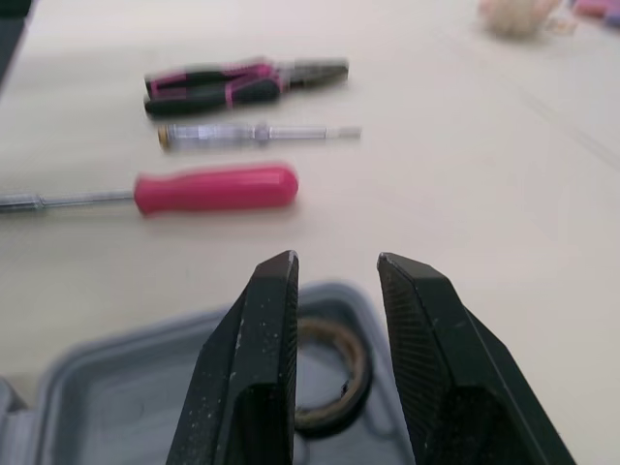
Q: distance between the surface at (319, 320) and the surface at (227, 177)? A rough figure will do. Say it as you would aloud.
Nine centimetres
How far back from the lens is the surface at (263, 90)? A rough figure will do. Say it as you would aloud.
Twenty-seven centimetres
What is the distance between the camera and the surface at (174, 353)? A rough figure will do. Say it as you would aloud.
Fourteen centimetres
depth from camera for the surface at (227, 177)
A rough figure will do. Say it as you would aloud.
Twenty centimetres
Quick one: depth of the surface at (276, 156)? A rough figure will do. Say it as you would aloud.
Twenty-five centimetres
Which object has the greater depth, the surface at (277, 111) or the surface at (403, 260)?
The surface at (277, 111)
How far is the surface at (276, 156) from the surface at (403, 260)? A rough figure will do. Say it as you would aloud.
Seventeen centimetres
